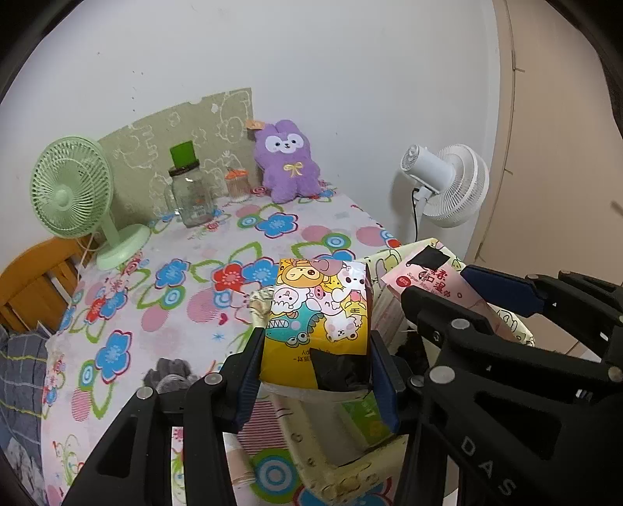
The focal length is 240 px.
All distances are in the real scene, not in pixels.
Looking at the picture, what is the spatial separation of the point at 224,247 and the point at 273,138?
11.42 inches

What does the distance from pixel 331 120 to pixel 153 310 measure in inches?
24.68

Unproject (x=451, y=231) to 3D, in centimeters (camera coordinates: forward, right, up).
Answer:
(107.9, 70.4, 21.0)

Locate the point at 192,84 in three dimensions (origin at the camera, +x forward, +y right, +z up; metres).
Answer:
(0.384, -0.290, 0.448)

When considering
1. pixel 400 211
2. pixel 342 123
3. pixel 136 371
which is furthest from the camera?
pixel 400 211

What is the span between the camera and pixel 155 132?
42.1 cm

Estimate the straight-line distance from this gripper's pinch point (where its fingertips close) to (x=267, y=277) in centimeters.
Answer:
22.7

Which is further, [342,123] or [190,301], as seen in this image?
[342,123]

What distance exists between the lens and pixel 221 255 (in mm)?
394

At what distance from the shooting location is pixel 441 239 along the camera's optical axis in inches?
43.13

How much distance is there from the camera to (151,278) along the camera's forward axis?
362 mm

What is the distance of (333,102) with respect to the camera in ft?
1.776

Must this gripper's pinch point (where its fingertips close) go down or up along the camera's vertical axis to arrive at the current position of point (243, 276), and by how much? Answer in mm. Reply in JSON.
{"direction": "up", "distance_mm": 28}

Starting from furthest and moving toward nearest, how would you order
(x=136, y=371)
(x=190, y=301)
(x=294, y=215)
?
(x=294, y=215), (x=190, y=301), (x=136, y=371)

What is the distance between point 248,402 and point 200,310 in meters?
0.266

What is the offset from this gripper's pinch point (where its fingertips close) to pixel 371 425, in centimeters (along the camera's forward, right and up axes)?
(2.6, 4.5, -8.6)

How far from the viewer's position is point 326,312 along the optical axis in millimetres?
112

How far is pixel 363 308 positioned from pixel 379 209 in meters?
0.789

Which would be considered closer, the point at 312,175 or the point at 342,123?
the point at 312,175

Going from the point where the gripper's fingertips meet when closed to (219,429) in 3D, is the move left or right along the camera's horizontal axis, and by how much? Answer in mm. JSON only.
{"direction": "left", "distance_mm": 28}

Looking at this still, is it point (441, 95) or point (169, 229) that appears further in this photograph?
point (441, 95)

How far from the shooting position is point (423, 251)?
13.8cm

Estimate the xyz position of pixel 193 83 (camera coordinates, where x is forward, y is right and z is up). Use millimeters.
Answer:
(384, -289, 450)

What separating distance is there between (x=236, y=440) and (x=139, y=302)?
284 mm

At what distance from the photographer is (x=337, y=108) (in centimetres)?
55.5

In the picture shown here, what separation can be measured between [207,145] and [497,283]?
2.086 ft

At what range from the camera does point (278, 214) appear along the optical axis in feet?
1.594
